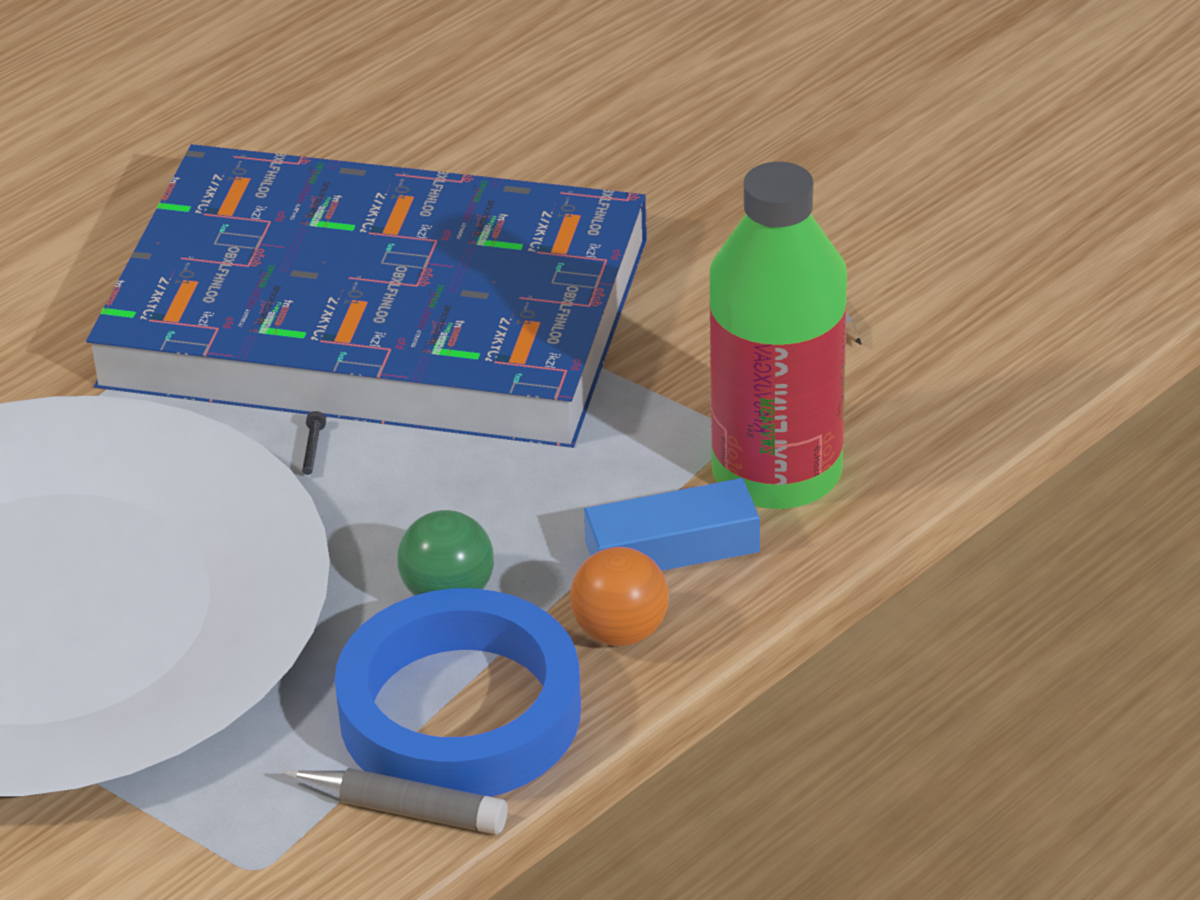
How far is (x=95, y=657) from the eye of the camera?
1462mm

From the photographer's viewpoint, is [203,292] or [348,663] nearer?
[348,663]

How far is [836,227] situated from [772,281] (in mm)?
242

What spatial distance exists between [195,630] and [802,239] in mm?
316

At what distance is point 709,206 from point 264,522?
32.1 centimetres

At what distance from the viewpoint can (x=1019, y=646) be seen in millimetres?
2764

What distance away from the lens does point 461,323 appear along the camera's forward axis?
5.212ft

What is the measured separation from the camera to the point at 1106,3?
1.827 m

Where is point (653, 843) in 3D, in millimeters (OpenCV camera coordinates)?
(42, 307, 2612)

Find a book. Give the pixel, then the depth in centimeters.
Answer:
(374,294), 160.7 centimeters

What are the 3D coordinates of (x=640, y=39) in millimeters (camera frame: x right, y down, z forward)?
(22, -222, 1815)

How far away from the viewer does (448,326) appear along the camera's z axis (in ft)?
5.208

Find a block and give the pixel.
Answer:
[679,525]

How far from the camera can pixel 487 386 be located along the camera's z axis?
155.3 cm

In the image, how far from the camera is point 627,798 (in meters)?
2.649

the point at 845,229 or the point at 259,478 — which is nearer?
the point at 259,478

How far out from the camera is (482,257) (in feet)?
5.337

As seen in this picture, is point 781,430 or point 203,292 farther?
point 203,292

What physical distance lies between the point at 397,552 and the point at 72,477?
173 millimetres
